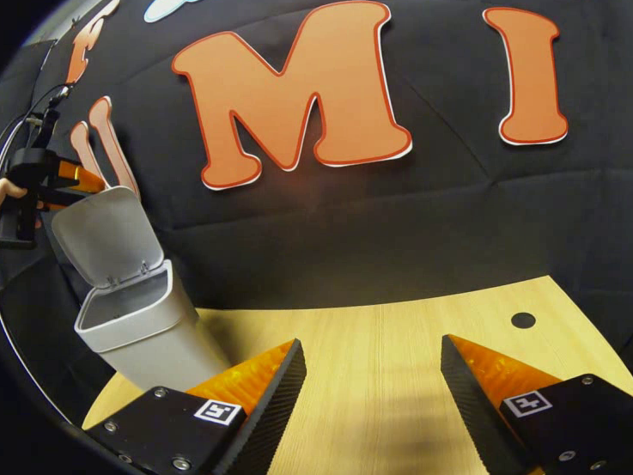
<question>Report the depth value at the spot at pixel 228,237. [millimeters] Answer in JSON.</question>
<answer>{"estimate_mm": 521}</answer>
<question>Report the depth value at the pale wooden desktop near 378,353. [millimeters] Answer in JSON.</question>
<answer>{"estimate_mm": 456}</answer>
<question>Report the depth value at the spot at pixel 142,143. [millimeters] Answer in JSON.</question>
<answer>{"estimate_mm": 426}</answer>
